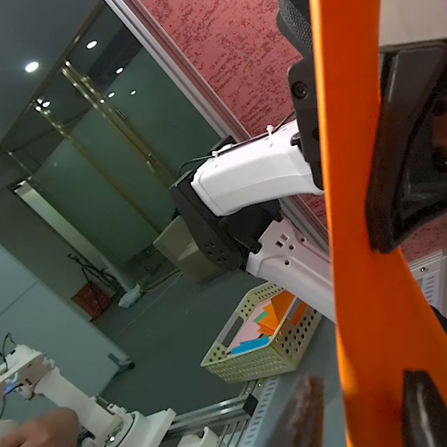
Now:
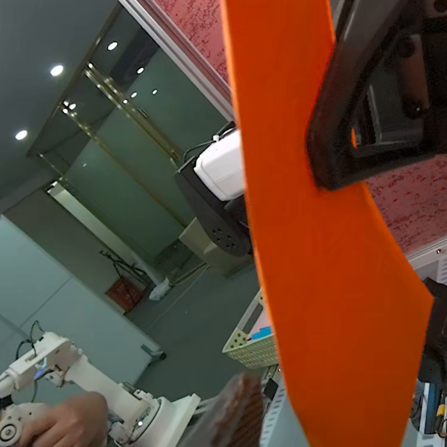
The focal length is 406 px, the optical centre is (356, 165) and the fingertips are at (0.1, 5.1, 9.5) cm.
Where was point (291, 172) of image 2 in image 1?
[351, 235]
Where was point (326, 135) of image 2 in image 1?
[383, 203]
